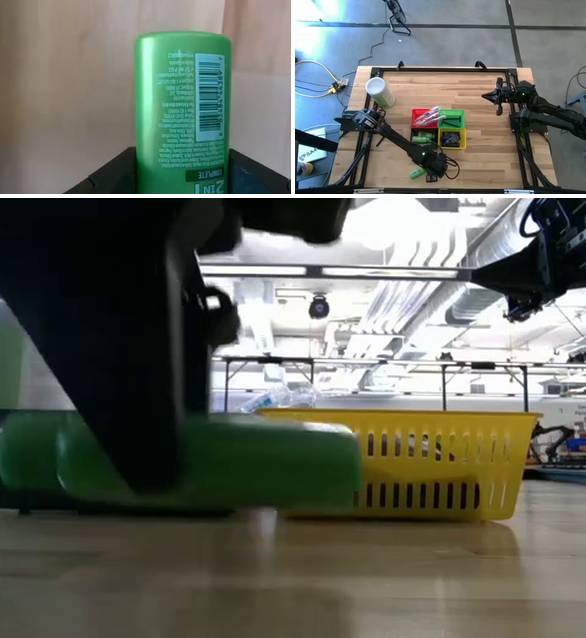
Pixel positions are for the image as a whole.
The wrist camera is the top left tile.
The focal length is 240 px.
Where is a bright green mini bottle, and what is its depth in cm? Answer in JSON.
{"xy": [182, 127], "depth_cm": 8.8}
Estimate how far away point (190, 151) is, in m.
0.088
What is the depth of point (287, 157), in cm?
14.2
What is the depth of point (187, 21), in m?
0.129
